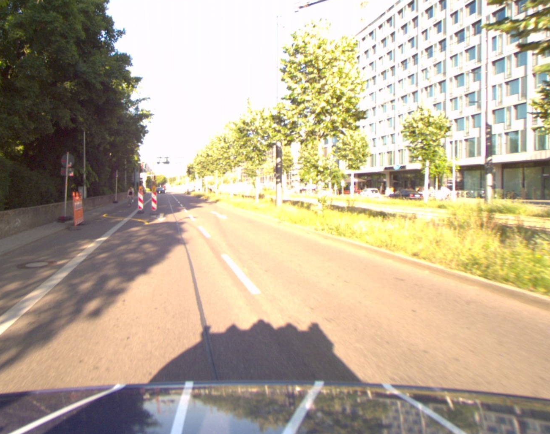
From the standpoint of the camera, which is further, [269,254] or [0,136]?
[0,136]

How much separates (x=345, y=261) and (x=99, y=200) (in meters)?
21.4

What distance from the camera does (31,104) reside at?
13239mm

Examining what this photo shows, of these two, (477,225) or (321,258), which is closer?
(321,258)

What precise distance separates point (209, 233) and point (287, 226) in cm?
285

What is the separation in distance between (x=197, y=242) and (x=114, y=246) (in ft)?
7.78

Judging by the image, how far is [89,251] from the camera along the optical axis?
9227 millimetres

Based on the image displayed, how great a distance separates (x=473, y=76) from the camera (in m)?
52.9

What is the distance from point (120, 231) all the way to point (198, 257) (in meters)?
6.25

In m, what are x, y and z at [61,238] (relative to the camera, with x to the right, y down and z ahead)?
(-7.07, 0.75, 11.55)

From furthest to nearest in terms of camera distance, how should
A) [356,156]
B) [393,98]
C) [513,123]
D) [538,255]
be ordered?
[393,98] > [513,123] > [356,156] > [538,255]

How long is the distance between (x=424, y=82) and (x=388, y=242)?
192 ft

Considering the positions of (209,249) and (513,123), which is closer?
(209,249)

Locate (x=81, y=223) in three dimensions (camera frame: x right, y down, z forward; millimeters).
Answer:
(-8063, 316, 14703)

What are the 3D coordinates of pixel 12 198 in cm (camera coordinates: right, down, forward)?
(-1091, -71, 1406)

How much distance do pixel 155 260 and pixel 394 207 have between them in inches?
783

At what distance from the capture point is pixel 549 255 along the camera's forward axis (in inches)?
284

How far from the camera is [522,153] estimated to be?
47064mm

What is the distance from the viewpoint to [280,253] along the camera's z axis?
9365 mm

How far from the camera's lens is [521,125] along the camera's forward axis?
47134 millimetres

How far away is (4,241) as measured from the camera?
385 inches

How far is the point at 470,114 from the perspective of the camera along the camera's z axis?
5345 cm

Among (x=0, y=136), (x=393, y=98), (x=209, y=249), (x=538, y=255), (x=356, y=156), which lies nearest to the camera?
(x=538, y=255)
